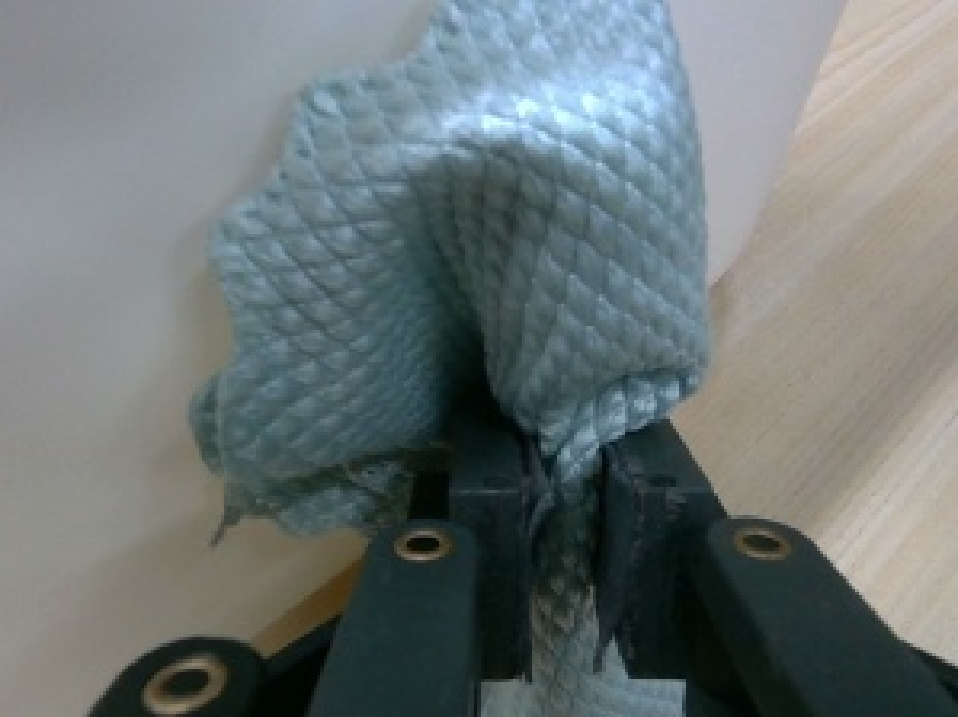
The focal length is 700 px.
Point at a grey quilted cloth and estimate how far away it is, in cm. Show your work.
Position in the image: (462, 248)
Endpoints: (209, 382), (696, 382)
Apparent size = 696 − 209 = 487 px
True size ≈ 6.1 cm
Distance from the camera = focal length × true size ÷ apparent size = 700 × 6.1 ÷ 487 = 8.8 cm
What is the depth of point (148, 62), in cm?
6.2
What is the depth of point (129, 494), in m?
0.09
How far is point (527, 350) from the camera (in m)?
0.08
